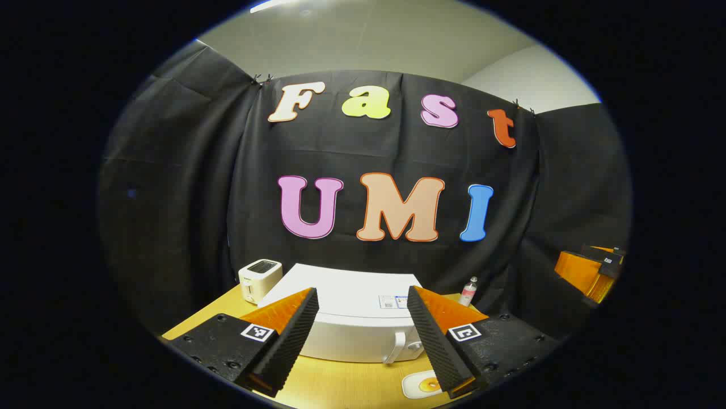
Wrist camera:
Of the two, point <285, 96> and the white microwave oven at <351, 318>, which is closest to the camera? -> the white microwave oven at <351, 318>
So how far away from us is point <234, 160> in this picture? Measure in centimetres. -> 74.7 cm
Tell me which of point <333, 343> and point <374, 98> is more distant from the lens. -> point <374, 98>
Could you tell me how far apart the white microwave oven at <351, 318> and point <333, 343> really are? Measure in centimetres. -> 8.7 cm
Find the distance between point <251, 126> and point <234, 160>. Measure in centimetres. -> 22.9 cm
